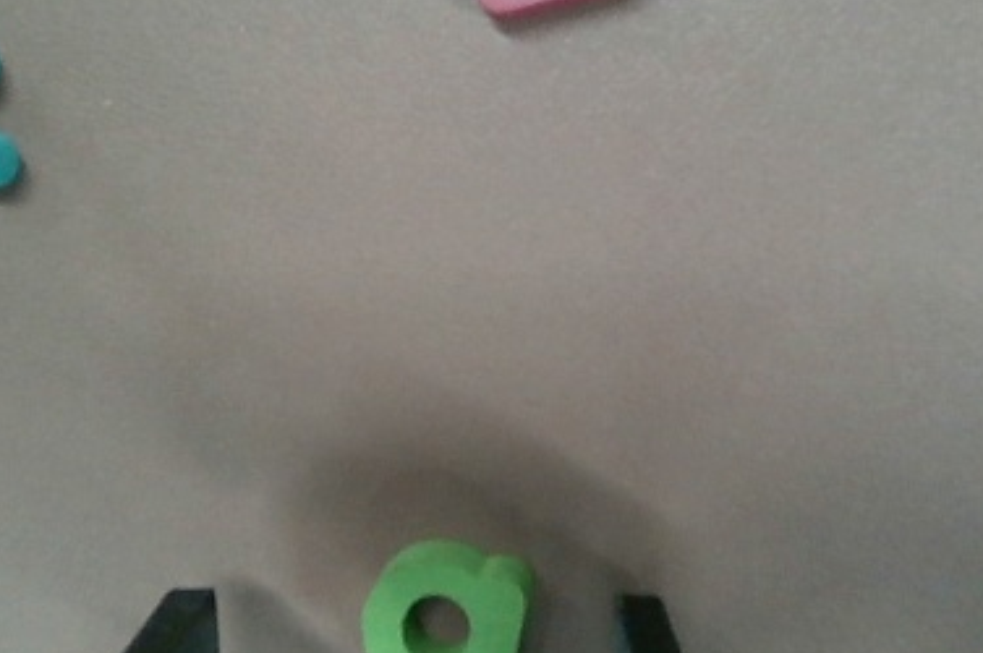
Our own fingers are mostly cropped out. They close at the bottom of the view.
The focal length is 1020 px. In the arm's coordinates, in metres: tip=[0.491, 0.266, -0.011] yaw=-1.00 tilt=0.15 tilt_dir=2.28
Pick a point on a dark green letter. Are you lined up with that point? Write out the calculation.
Dark green letter: at (448, 636)
Going straight down, the gripper lands at: (420, 643)
Error right in the image ≈ 0.005 m
Error up in the image ≈ 0.003 m
Image right, in the arm's axes = (cos(yaw), sin(yaw)) = (cos(-1.00), sin(-1.00)) = (0.540, -0.841)
Image up, in the arm's axes = (-sin(yaw), cos(yaw)) = (0.841, 0.540)
Move = error right × image right + error up × image up = 0.005 × (0.540, -0.841) + 0.003 × (0.841, 0.540) = (0.005, -0.003) m
Target = tip + move = (0.491, 0.266) + (0.005, -0.003) = (0.496, 0.263) m
Distance to move = √(0.005² + (-0.003)²) = 0.006 m
Lined up (within 0.02 m)? 0.006 < 0.02, so yes
